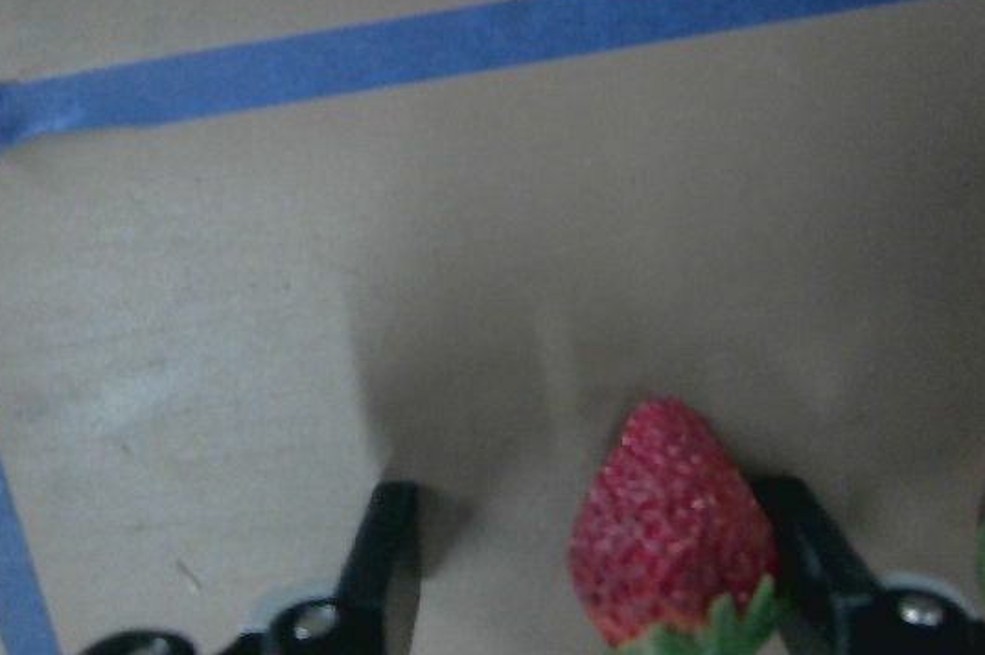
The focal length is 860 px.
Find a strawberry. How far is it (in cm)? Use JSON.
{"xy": [676, 545], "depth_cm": 12.1}
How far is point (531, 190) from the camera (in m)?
0.14
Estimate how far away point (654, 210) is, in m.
0.14
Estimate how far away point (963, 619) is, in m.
0.11
